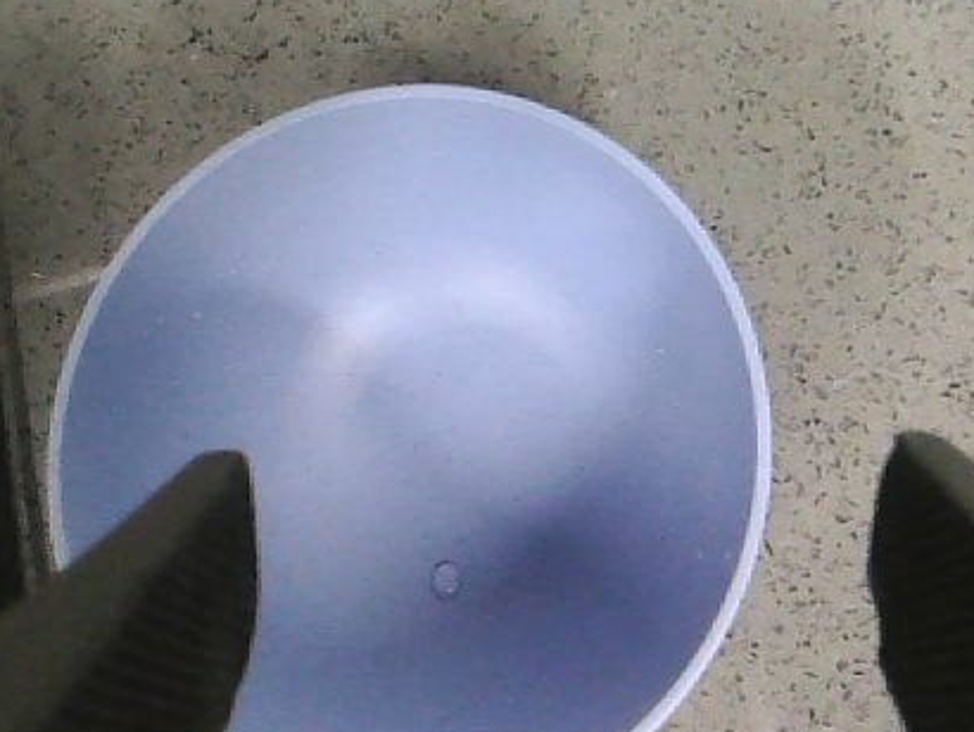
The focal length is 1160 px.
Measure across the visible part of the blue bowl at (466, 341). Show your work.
Physical size ≈ 14.9 cm
Opposite edges: (53, 445), (768, 445)
Size in pixels = 768 - 53 = 715 px
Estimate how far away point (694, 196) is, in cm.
31.9
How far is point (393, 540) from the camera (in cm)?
29.5
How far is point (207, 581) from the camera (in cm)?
9.7
